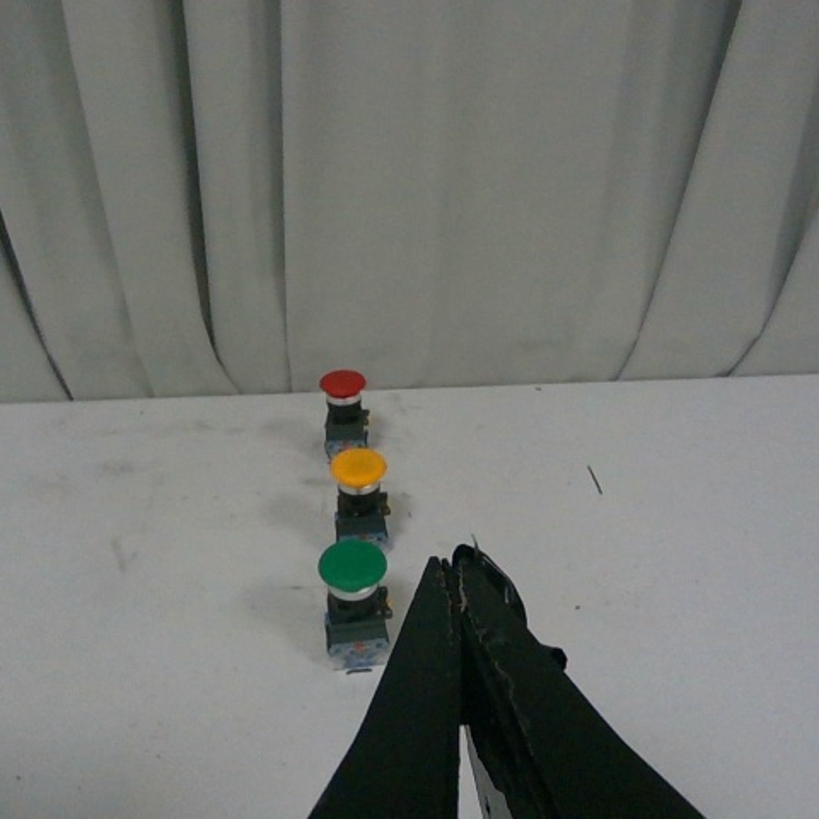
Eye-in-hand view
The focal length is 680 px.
Operator: If y coordinates were measured upward from the bottom edge of the photo, which of the red-capped button at pixel (342, 383) or the green button at pixel (354, 563) would have the smaller y?
Robot: The green button.
Operator: Suppose a depth sensor read the red-capped button at pixel (342, 383) as exactly as far away as the green button at pixel (354, 563), and the reading for the green button at pixel (354, 563) was accurate. Was the reading for the red-capped button at pixel (342, 383) too high or too low?
Robot: Too low.
Operator: Reading the picture as a north-up map, is the red-capped button at pixel (342, 383) further south than the green button at pixel (354, 563)?
Robot: No.
